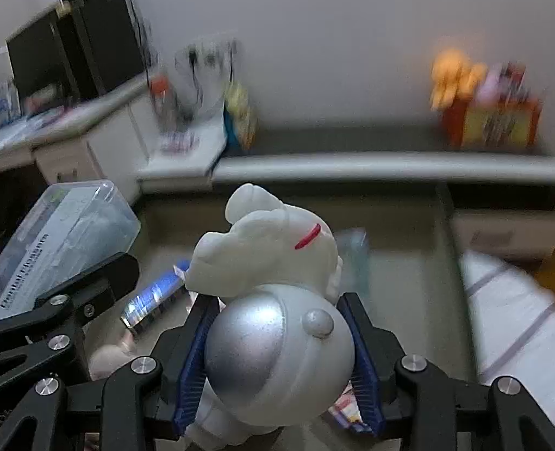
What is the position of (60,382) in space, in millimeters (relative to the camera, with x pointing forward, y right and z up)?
(64, -54, -40)

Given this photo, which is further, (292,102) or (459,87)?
(292,102)

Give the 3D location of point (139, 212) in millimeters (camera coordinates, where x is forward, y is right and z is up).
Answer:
(303, -132, 12)

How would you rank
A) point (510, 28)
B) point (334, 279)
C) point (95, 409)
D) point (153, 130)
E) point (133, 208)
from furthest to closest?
point (153, 130) → point (510, 28) → point (133, 208) → point (334, 279) → point (95, 409)

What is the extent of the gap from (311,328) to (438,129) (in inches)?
46.04

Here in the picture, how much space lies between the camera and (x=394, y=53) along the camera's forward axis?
3.236 ft

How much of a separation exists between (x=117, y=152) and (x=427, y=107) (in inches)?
43.30

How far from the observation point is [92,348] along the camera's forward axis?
0.23 metres

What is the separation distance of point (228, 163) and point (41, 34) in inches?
41.80

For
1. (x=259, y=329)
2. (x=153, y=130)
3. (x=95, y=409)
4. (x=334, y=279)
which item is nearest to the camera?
(x=95, y=409)

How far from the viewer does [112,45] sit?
0.96 meters

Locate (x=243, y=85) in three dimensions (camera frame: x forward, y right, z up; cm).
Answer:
(118.8, -12.7, 53.0)

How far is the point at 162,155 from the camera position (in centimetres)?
117.1

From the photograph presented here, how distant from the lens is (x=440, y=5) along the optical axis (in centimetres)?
83.0

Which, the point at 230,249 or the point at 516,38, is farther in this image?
the point at 516,38

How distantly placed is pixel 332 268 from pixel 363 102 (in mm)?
1154

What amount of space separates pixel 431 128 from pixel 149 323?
1118mm

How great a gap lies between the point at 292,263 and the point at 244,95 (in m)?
1.17

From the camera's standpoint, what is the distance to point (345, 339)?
0.09m

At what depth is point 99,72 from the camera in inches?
36.78

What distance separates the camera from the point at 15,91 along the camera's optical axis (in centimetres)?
138.1

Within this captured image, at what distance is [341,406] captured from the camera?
16.2 cm
